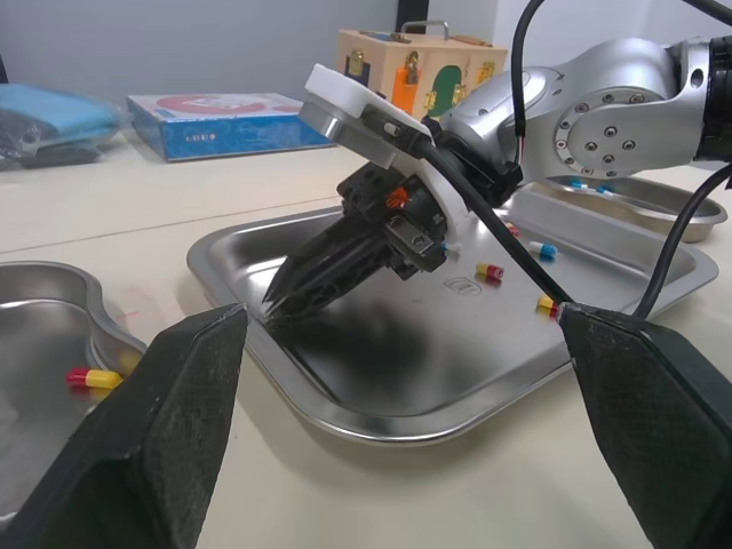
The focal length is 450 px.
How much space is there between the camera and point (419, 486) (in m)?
0.15

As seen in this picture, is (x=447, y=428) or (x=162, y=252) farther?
(x=162, y=252)

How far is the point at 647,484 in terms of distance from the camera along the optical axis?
7.2 cm

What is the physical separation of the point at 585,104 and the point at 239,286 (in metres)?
0.21

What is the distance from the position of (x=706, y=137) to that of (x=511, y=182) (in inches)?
3.40

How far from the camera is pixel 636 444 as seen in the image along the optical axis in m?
0.07

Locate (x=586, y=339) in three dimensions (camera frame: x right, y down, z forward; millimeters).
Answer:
(44, 13, 91)

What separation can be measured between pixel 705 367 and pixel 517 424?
126 mm

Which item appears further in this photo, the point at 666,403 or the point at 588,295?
the point at 588,295

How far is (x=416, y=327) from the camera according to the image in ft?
0.80

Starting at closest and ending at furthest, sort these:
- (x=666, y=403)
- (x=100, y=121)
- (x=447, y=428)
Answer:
(x=666, y=403) < (x=447, y=428) < (x=100, y=121)

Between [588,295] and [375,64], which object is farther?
[375,64]

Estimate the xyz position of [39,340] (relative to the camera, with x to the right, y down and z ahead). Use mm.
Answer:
(-154, 30, 209)

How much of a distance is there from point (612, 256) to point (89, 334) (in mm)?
344

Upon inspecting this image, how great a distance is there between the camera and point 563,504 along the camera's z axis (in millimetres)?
152

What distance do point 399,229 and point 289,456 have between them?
0.11 m

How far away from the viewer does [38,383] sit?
0.18 m

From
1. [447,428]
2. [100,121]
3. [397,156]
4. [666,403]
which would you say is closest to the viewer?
[666,403]

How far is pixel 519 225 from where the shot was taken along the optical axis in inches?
15.58

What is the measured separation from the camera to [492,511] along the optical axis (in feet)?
0.49

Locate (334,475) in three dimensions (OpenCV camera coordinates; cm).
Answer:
(-1.2, 6.9, 15.6)

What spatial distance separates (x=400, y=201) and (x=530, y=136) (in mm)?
79

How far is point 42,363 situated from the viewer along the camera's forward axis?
0.642 feet
